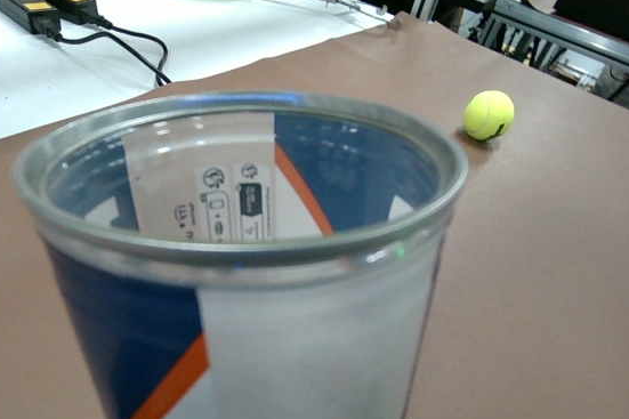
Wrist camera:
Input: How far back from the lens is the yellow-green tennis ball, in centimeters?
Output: 61.2 cm
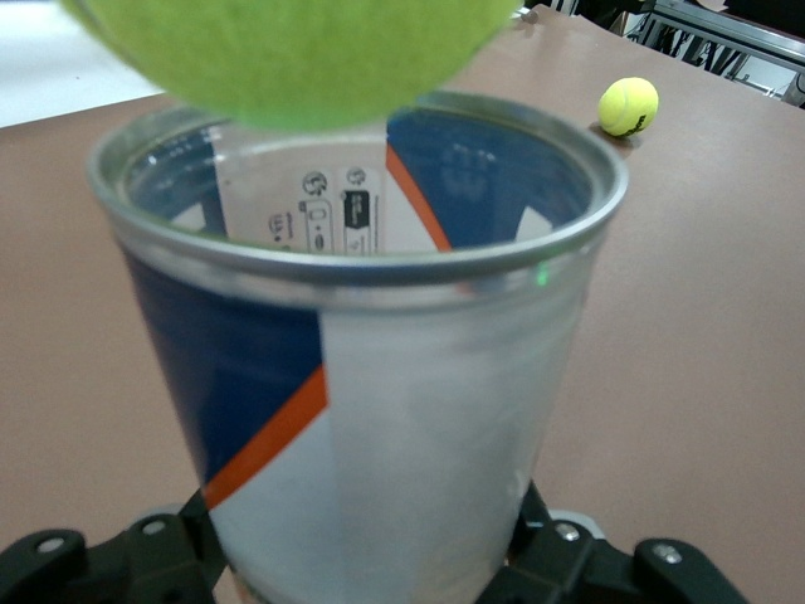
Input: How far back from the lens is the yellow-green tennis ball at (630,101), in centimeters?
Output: 57.4 cm
